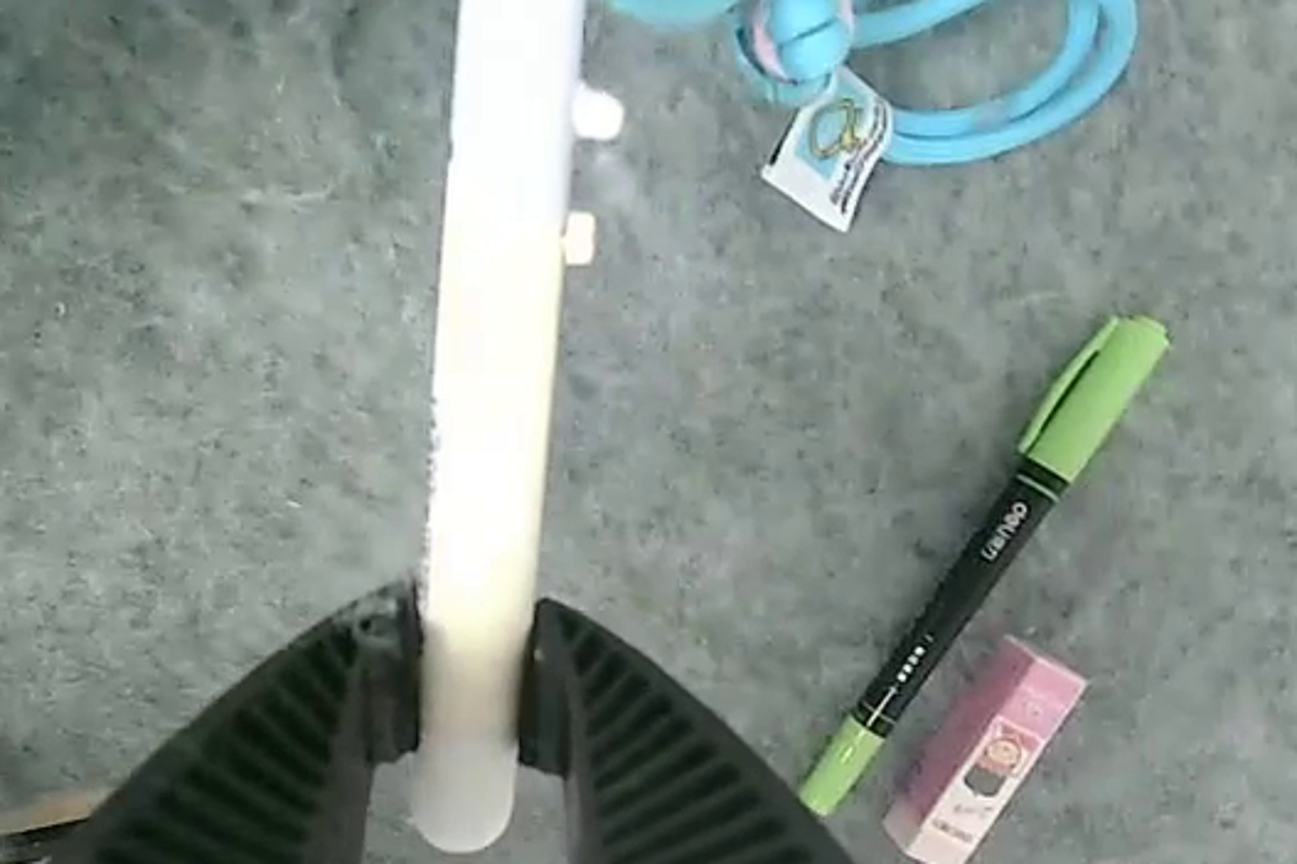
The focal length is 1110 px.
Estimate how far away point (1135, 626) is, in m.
0.283
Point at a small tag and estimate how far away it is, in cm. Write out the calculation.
Position in the image: (828, 156)
Edges: (801, 206), (871, 90)
Size in pixels = sqrt((871 - 801)**2 + (206 - 90)**2) = 135 px
True size ~ 2.9 cm
Depth = focal length * true size / size in pixels = 1110 * 2.9 / 135 = 23.8 cm
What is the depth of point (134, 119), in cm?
22.5
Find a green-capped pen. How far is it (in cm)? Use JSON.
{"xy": [1091, 392], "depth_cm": 25.7}
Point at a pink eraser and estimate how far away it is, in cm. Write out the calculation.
Position in the image: (997, 729)
Edges: (909, 855), (1048, 658)
Size in pixels = sqrt((1048 - 909)**2 + (855 - 658)**2) = 241 px
True size ~ 6.0 cm
Depth = focal length * true size / size in pixels = 1110 * 6.0 / 241 = 27.6 cm
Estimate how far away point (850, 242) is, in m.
0.251
